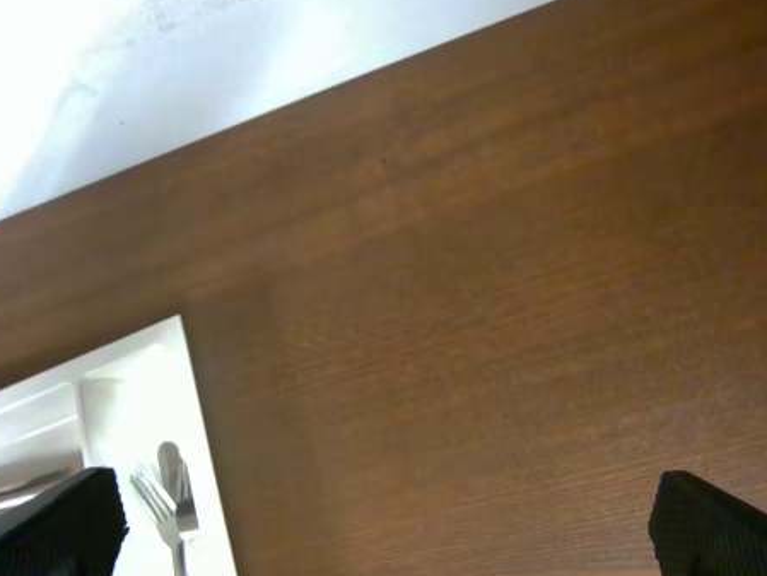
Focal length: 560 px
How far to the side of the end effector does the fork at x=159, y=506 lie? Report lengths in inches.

left: 6.5 in

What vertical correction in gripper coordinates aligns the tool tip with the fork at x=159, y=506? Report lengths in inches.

down: 9.4 in

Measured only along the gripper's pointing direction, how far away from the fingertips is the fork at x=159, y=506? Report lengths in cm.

approx. 23.0 cm

